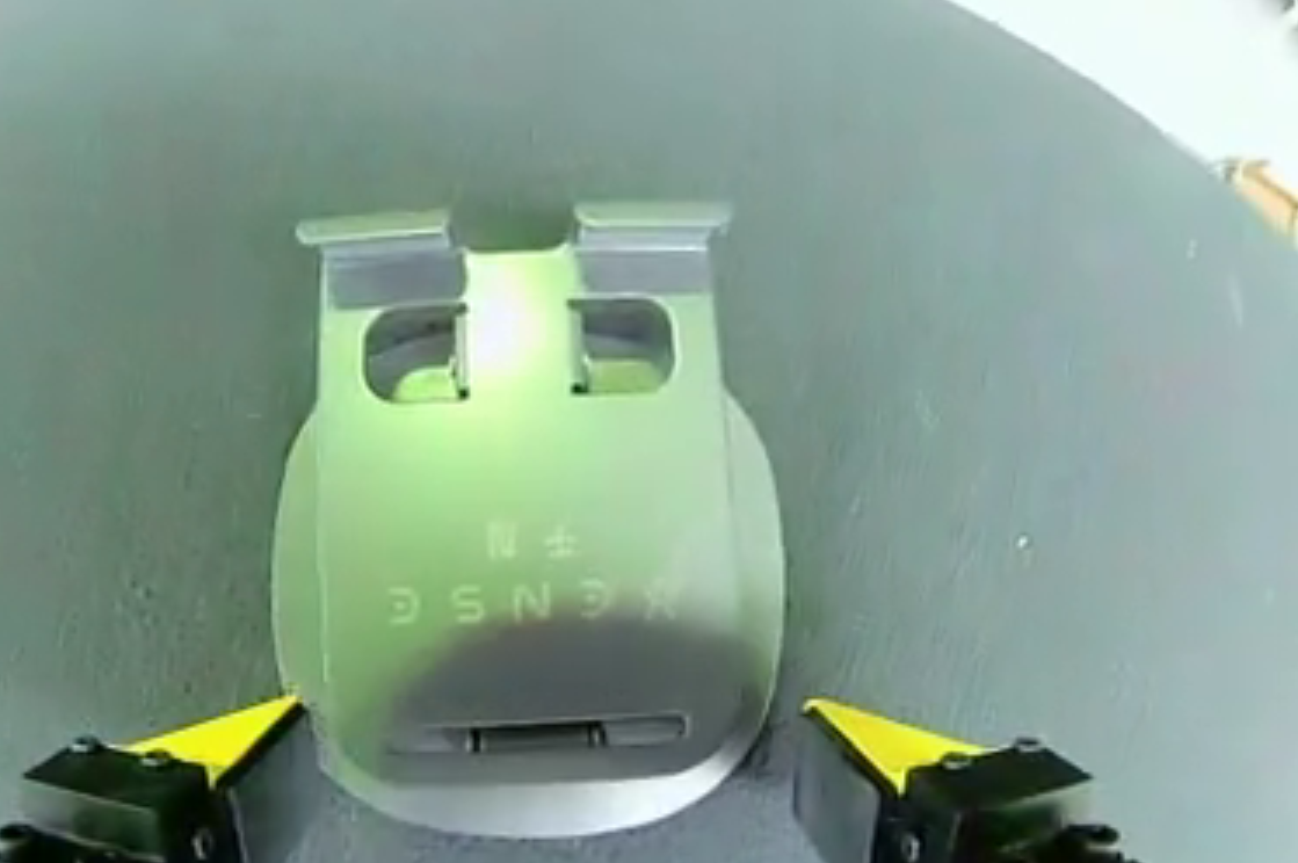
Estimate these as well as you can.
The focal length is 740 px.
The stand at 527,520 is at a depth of 99 mm.
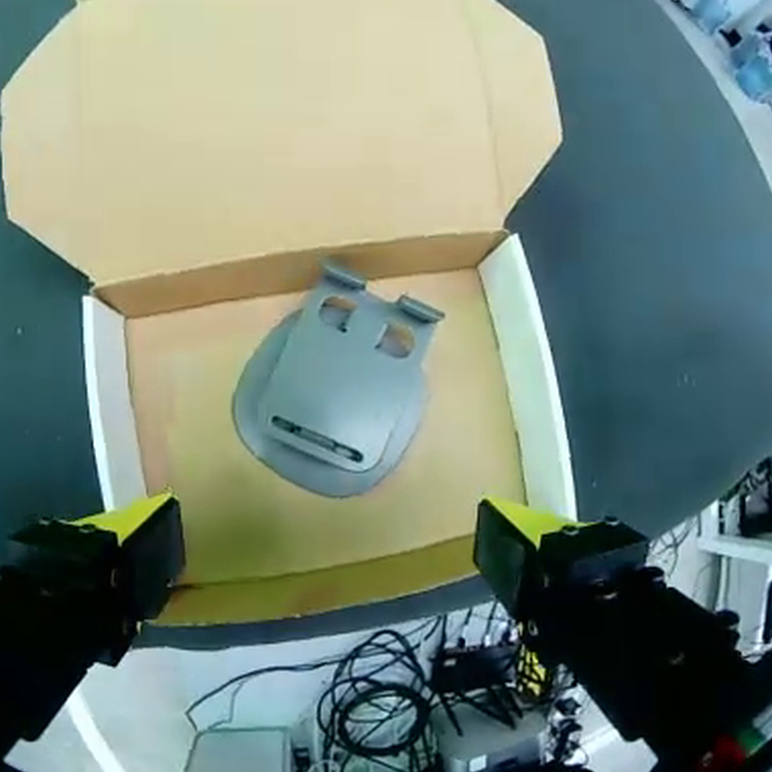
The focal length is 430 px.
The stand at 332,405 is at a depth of 177 mm.
